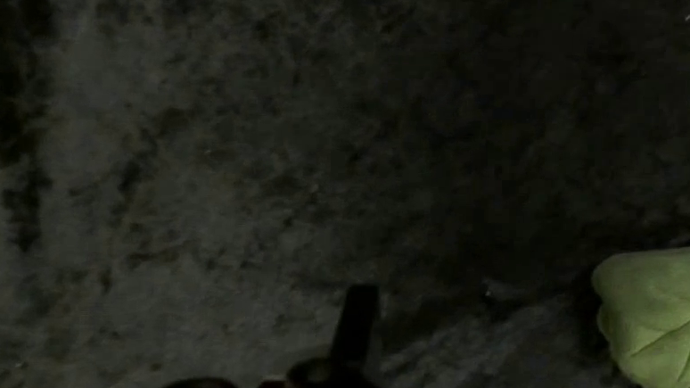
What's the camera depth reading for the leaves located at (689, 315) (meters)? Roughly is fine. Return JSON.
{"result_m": 0.24}
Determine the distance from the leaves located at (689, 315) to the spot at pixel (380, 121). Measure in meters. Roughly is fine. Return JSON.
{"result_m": 0.14}
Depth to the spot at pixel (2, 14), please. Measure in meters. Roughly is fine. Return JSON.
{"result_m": 0.23}
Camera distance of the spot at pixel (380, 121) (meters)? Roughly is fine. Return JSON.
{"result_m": 0.24}
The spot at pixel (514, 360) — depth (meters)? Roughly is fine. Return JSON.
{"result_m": 0.27}
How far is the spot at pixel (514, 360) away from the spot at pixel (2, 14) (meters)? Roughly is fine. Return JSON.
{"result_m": 0.23}
